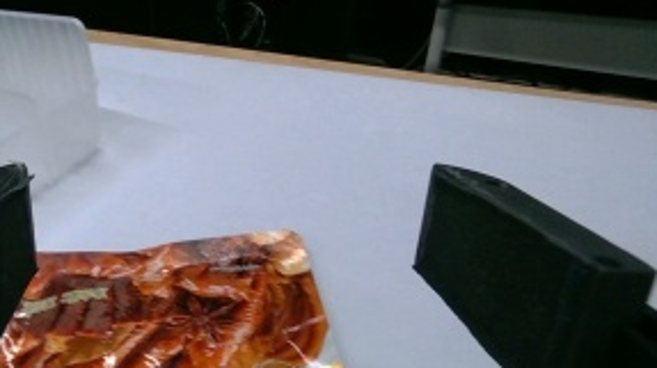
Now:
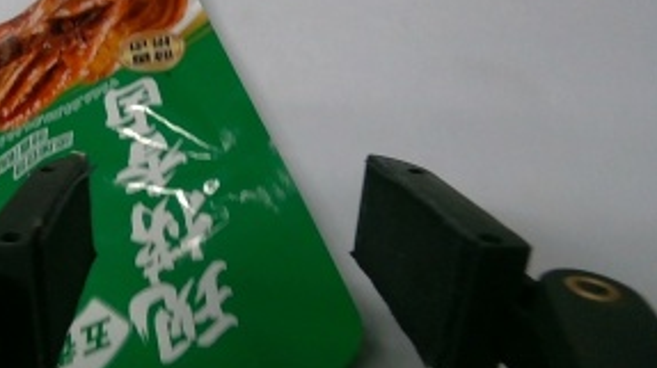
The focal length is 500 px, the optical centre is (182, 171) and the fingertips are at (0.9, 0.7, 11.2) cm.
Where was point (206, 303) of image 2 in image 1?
out of view
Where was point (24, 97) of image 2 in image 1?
out of view
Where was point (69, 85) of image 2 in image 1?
out of view
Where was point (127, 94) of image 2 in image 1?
out of view
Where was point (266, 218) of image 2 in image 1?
out of view
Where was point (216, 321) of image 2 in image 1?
out of view
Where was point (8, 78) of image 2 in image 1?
[122, 342]
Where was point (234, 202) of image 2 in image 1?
out of view
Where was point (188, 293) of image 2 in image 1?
out of view
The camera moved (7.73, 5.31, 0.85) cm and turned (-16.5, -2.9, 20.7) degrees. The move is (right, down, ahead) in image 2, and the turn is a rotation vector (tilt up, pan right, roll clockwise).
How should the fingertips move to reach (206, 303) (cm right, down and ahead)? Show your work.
In image 1: out of view, so can't triangulate
Depth by eye ~ 12.6 cm
Right of the camera = (x - centre x) * depth / focal length = (206 - 182) * 12.6 / 500 = 0.6 cm
Down from the camera = (y - centre y) * depth / focal length = (303 - 171) * 12.6 / 500 = 3.3 cm
Offset = (right, down, depth) - fingertips = (0.6, 3.3, 12.6) - (0.9, 0.7, 11.2) = (-0.3, 2.6, 1.4) cm
Between the fingers? no
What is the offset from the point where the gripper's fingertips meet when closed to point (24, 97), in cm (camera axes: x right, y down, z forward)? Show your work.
In image 1: out of view, so can't triangulate
Depth by eye ~ 20.0 cm
Right of the camera = (x - centre x) * depth / focal length = (24 - 182) * 20.0 / 500 = -6.3 cm
Down from the camera = (y - centre y) * depth / focal length = (97 - 171) * 20.0 / 500 = -3.0 cm
Offset = (right, down, depth) - fingertips = (-6.3, -3.0, 20.0) - (0.9, 0.7, 11.2) = (-7.2, -3.7, 8.8) cm
Between the fingers? no
